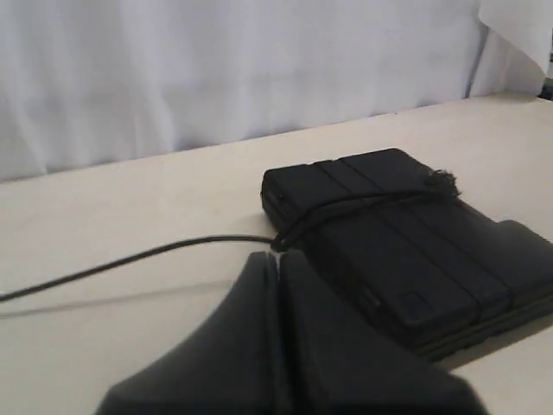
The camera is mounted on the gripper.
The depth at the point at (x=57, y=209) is 549 mm.
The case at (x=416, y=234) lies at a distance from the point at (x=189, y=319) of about 222 mm.
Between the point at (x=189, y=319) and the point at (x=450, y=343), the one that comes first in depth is the point at (x=450, y=343).
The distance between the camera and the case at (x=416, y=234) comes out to 397 mm.
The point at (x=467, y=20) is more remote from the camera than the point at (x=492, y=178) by 282 mm.
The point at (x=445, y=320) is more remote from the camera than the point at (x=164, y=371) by 250 mm.
